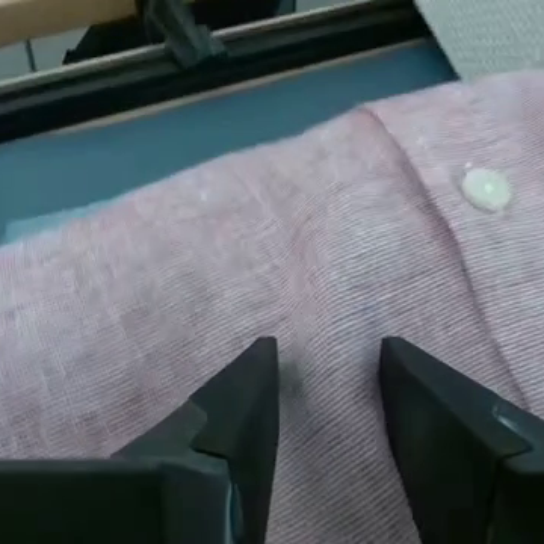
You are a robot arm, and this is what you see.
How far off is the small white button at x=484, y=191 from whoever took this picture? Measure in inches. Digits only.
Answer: 5.0
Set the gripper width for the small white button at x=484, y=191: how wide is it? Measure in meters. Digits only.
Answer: 0.014
